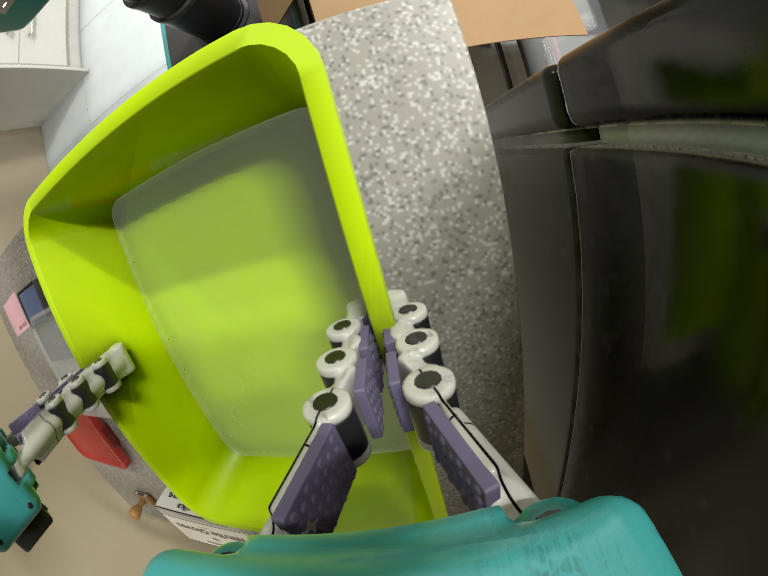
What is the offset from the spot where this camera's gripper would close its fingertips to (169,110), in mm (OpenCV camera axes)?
(-95, -99, -36)

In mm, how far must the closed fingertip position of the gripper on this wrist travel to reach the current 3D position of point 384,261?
127

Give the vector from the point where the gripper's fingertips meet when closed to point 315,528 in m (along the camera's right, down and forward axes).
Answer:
(-0.015, 0.039, -0.084)

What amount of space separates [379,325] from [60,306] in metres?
0.227

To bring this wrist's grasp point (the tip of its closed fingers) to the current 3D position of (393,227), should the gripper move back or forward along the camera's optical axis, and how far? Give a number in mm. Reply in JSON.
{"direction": "forward", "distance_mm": 109}

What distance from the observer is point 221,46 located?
89 millimetres

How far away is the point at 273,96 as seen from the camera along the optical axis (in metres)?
0.142

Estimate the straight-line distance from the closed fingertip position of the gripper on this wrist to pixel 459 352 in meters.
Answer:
0.167

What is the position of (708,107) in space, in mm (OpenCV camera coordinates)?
(111, -62, 62)

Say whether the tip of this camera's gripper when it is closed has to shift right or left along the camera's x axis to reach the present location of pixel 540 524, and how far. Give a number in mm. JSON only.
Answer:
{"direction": "right", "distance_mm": 22}

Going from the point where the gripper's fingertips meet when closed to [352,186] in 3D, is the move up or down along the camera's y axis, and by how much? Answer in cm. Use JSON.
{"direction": "up", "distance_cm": 5.3}

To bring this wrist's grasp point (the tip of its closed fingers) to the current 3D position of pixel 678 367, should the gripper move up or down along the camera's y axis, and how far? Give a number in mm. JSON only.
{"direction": "down", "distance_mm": 18}

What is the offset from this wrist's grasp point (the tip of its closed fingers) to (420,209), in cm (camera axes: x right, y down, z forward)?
(2.9, -8.0, 10.1)

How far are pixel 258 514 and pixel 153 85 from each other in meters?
0.308

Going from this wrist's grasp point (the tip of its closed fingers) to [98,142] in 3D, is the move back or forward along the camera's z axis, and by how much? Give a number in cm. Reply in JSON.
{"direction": "back", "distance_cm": 4.3}

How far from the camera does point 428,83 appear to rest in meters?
0.212

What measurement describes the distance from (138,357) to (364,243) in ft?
0.754

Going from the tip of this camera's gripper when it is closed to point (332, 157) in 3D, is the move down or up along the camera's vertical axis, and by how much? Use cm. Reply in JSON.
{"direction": "up", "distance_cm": 6.2}

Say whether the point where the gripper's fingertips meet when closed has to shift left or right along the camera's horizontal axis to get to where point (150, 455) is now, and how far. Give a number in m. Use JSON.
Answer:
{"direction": "left", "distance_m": 0.191}

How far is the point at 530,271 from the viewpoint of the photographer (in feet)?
1.223
